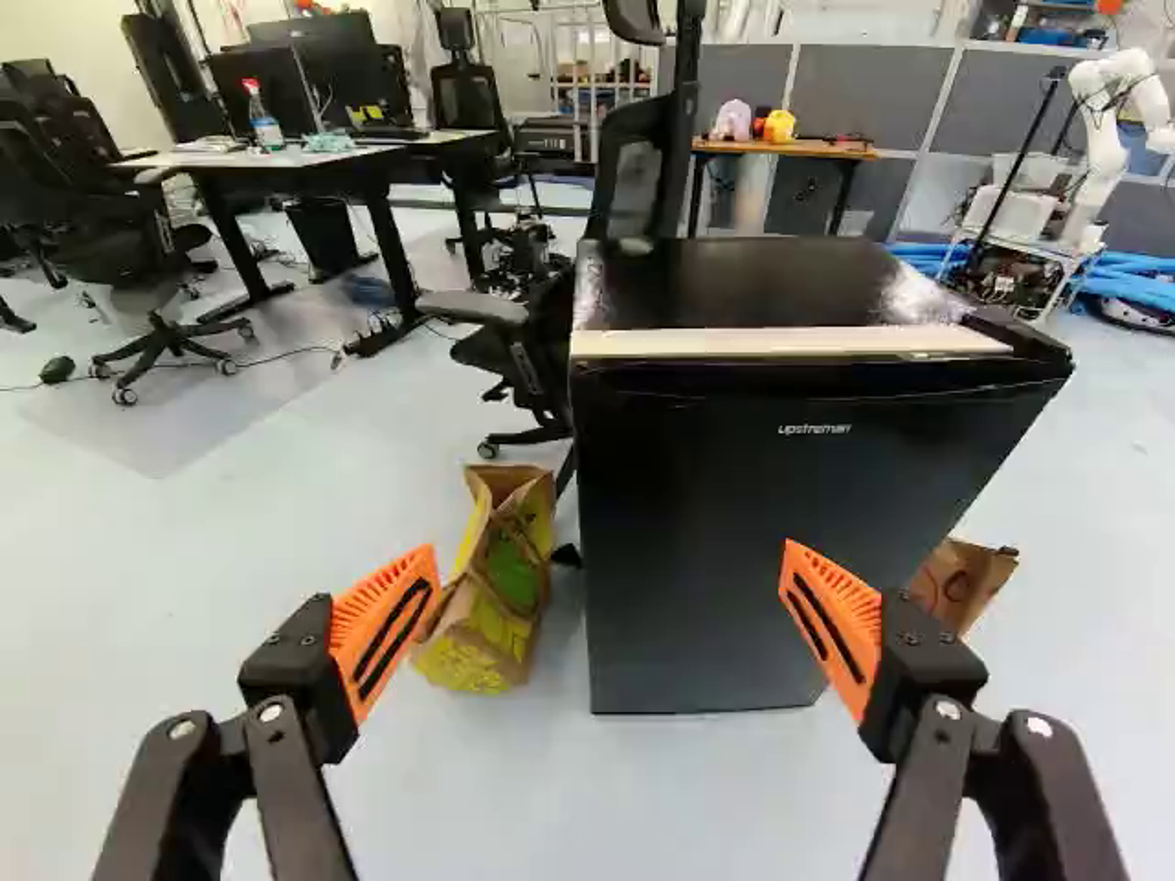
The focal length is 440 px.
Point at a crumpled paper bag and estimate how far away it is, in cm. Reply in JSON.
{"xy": [498, 595], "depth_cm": 90.6}
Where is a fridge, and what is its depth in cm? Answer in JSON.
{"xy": [726, 505], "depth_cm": 48.6}
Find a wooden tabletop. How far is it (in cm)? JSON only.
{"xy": [828, 151], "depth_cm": 224.1}
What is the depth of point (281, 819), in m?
0.08
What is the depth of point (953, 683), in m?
0.11
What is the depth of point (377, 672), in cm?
13.6
